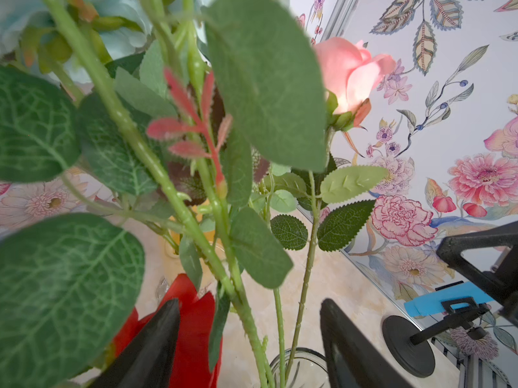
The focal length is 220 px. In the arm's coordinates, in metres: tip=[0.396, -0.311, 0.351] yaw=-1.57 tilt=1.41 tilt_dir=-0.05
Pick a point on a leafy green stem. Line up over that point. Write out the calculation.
Leafy green stem: pixel (315, 201)
Where the gripper would land: (250, 312)
Error right in the picture ≈ 0.053 m
Error up in the picture ≈ 0.088 m
Picture right, in the arm's axes = (cos(yaw), sin(yaw)) = (cos(-1.57), sin(-1.57)) = (0.001, -1.000)
Picture up, in the arm's axes = (-sin(yaw), cos(yaw)) = (1.000, 0.001)
Move = error right × picture right + error up × picture up = 0.053 × (0.001, -1.000) + 0.088 × (1.000, 0.001) = (0.088, -0.053) m
New position = tip + move = (0.396, -0.311) + (0.088, -0.053) = (0.484, -0.364) m
Length of the move = √(0.088² + (-0.053)²) = 0.103 m
Already lined up (within 0.02 m)? 0.103 ≥ 0.02, so no
